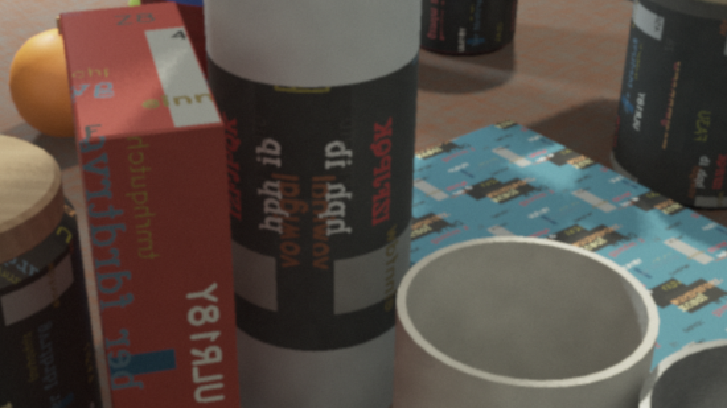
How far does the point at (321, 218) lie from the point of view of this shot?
412 mm.
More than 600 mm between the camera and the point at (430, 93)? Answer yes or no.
Yes.
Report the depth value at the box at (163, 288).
322 mm.
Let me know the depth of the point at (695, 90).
579 mm.
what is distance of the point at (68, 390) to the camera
412 mm.
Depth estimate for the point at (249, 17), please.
380 mm.
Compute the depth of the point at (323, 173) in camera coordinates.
403 mm.
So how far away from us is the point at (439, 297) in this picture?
426 mm.
